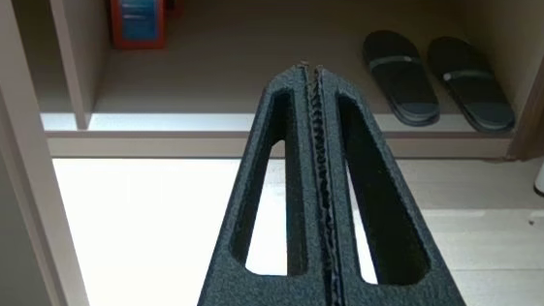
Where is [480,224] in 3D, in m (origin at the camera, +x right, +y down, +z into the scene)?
(0.357, 0.122, 1.108)

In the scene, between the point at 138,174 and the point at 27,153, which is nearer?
the point at 27,153

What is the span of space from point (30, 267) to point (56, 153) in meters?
0.499

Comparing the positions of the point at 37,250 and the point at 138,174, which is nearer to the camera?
the point at 37,250

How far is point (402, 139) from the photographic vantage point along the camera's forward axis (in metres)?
1.190

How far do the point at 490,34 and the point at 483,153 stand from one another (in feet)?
0.825

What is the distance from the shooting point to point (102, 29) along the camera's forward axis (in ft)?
4.123

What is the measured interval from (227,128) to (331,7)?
1.540ft

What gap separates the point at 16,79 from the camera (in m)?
0.566

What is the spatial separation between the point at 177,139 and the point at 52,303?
48.6cm

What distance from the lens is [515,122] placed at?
117.8 centimetres

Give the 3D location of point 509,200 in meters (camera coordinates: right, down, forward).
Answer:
(0.422, 0.084, 1.148)

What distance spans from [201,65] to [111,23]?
216 millimetres

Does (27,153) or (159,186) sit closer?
(27,153)

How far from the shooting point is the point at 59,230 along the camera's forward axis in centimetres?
71.0

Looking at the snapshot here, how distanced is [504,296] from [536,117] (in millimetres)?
355

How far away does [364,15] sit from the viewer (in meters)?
1.457

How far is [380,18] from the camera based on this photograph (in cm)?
144.5

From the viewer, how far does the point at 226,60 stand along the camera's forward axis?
1.326 m

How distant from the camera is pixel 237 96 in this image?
1.253m

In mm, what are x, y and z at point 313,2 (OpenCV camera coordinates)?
(94, -362, 1487)
